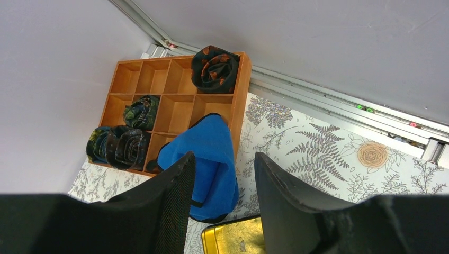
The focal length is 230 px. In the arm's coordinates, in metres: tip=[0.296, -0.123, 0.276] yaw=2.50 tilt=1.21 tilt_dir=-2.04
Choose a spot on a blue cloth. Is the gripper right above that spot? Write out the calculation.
Blue cloth: at (205, 139)
Going straight down, the gripper lands at: (291, 183)
Gap right in the image ≈ -0.109 m
Gap up in the image ≈ 0.063 m
Image right, in the arm's axes = (cos(yaw), sin(yaw)) = (cos(2.50), sin(2.50)) = (-0.801, 0.598)
Image up, in the arm's axes = (-sin(yaw), cos(yaw)) = (-0.598, -0.801)
Move = gap right · image right + gap up · image up = -0.109 · (-0.801, 0.598) + 0.063 · (-0.598, -0.801) = (0.050, -0.116) m
Target = tip + move = (0.296, -0.123) + (0.050, -0.116) = (0.346, -0.239) m
Length of the move = √(0.050² + (-0.116)²) = 0.126 m
Lined up (within 0.02 m)? 0.126 ≥ 0.02, so no
